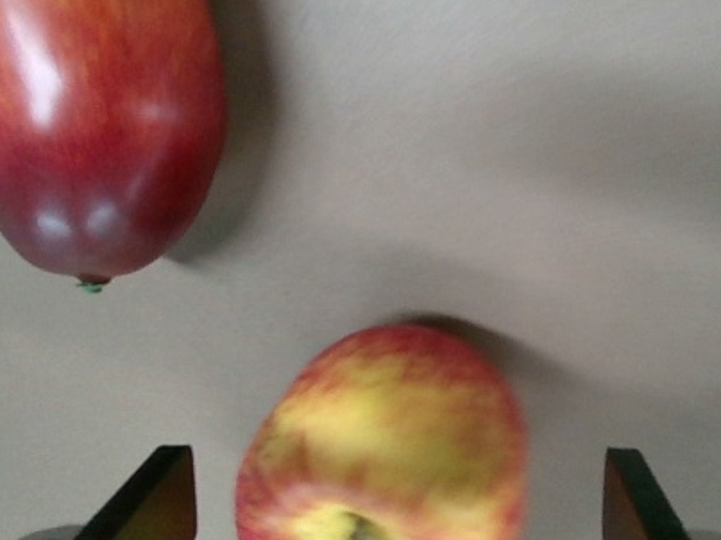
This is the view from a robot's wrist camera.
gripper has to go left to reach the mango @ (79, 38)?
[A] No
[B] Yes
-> B
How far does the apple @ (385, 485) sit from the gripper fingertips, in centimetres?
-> 1.7 centimetres
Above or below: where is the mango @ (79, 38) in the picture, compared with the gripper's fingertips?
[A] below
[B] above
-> B
